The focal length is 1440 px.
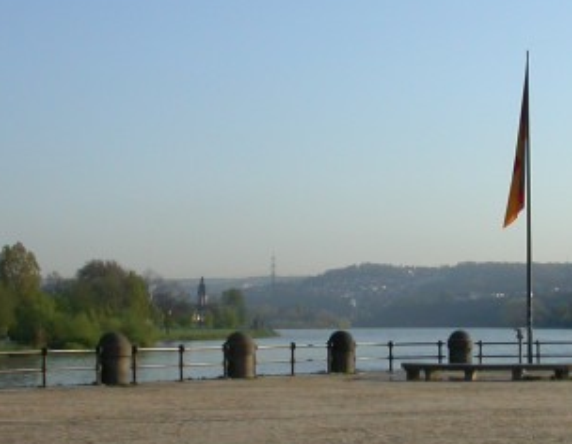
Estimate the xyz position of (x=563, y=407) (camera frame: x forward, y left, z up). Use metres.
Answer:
(23.41, -4.57, -3.07)

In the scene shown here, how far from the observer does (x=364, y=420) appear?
67.6ft

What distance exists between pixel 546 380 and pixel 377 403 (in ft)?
30.2

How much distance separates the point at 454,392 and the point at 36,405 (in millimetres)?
8005

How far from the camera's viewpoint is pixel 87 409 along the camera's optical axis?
24229 millimetres

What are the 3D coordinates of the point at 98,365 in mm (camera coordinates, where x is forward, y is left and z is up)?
(33574, 4252, -3301)

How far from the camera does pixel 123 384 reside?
3259 cm

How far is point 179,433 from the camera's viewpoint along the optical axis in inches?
740

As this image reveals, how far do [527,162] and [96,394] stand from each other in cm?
1187

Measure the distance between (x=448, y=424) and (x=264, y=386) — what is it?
11.7 meters

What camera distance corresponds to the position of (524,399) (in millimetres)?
25474

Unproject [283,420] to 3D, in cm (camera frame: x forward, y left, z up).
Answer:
(2076, 3, -285)

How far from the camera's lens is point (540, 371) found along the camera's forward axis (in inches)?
1317

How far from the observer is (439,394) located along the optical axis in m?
27.4

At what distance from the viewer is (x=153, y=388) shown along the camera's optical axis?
31.1 meters

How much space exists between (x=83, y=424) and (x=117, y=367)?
11.8 m

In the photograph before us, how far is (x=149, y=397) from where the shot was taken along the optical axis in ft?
89.5
